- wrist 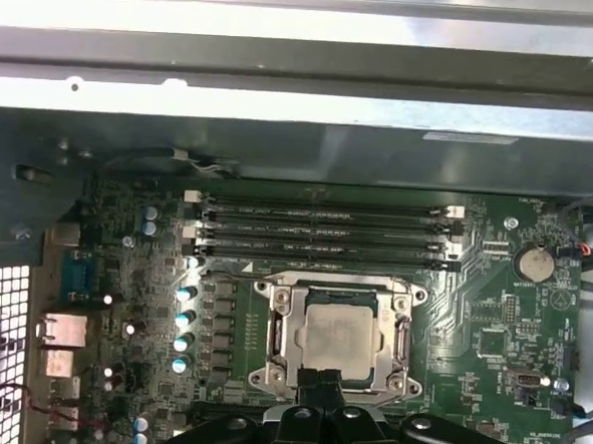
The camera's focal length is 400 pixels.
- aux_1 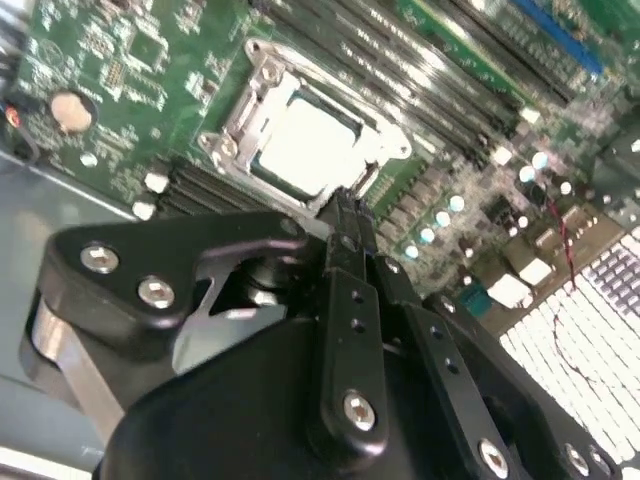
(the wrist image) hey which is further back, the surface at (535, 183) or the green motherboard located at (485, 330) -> green motherboard located at (485, 330)
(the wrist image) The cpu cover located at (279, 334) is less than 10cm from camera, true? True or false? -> False
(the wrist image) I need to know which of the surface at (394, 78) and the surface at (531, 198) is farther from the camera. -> surface at (531, 198)
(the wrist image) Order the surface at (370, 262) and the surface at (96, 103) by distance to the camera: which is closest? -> surface at (96, 103)
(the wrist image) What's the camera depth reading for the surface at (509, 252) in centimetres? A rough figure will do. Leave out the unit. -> 24
